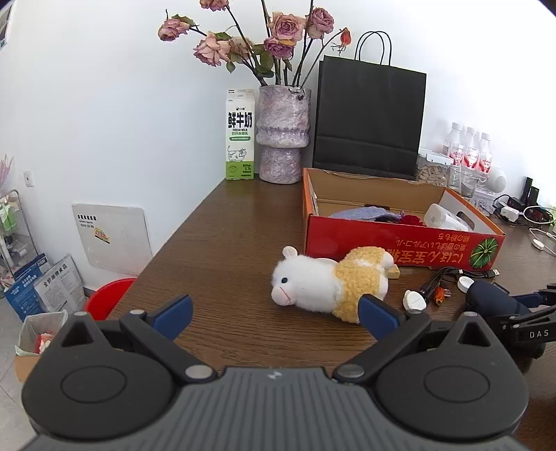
Depth to the black paper bag near (368,121), please. Roughly is fine.
538 millimetres

How far is the milk carton near (239,135) from me, looking through this camera? Roughly is fine.
602 millimetres

Which is farther away in this picture, the red cardboard box near (399,243) or the red bin near (107,298)?
The red bin

what depth is the surface at (460,144) at
Roughly is fine.
575 millimetres

Depth to the surface at (272,444), please. Roughly is fine.
36 millimetres

So which is further, the surface at (215,73) or the surface at (115,156)?
The surface at (115,156)

